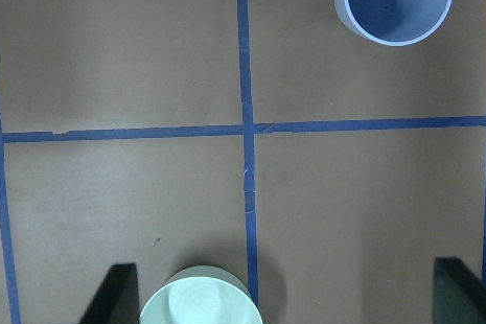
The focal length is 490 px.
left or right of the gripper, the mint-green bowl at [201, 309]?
For the mint-green bowl at [201, 309], it's left.

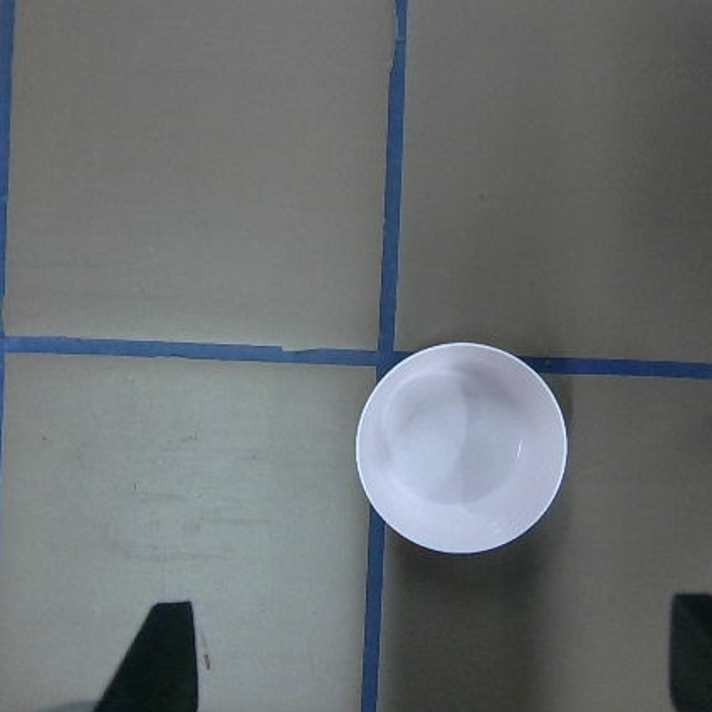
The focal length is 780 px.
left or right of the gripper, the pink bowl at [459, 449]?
For the pink bowl at [459, 449], it's right.

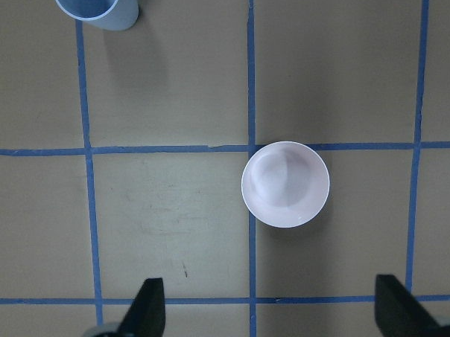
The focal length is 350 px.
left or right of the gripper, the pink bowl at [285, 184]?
For the pink bowl at [285, 184], it's right.

